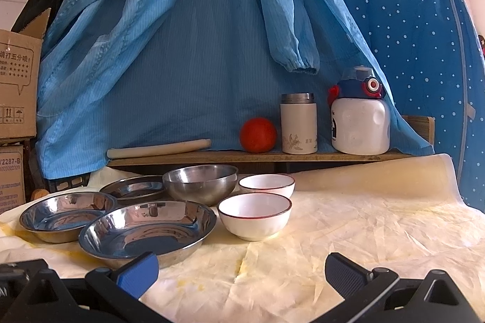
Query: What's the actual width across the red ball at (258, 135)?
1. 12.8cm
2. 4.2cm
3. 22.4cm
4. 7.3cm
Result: 4
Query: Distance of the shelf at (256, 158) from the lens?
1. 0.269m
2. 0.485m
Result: 2
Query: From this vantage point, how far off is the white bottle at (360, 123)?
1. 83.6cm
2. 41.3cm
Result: 2
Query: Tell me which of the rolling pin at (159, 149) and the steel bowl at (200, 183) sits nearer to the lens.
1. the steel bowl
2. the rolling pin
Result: 1
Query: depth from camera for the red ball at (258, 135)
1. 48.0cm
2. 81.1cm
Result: 1
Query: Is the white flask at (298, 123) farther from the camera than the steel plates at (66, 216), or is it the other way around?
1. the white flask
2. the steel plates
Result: 1
